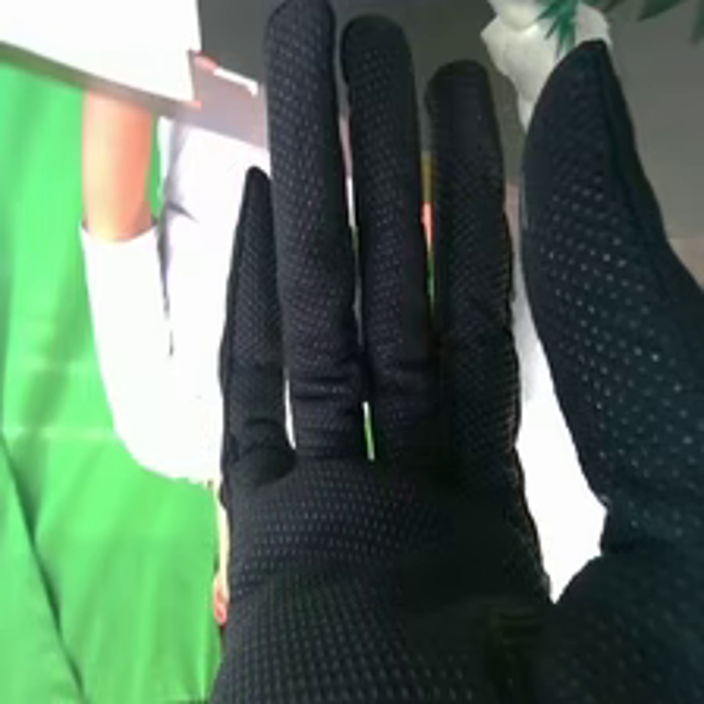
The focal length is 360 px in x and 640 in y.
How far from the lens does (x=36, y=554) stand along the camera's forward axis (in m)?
0.954

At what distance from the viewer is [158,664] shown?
1098 mm

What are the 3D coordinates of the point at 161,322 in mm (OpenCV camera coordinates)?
(-274, -22, 501)

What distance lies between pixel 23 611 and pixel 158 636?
0.334 m

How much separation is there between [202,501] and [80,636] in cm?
38.1

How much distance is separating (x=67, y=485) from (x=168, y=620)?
1.188 ft

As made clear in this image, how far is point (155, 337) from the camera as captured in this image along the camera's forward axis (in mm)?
500

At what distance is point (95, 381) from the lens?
0.971m

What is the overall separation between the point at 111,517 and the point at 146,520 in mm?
89

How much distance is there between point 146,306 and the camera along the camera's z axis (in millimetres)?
484

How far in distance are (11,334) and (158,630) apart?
1.991 ft

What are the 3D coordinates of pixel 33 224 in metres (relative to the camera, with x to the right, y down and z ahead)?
(-0.769, -0.167, 0.840)

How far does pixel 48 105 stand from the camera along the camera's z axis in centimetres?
78.2

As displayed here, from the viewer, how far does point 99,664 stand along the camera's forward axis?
1.036 metres

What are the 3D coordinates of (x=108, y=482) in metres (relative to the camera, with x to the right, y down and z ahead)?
(-0.709, 0.215, 1.010)

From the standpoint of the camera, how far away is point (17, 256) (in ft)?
2.772

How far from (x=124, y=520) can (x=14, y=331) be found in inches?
15.13

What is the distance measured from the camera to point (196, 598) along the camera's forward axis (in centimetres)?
113.0
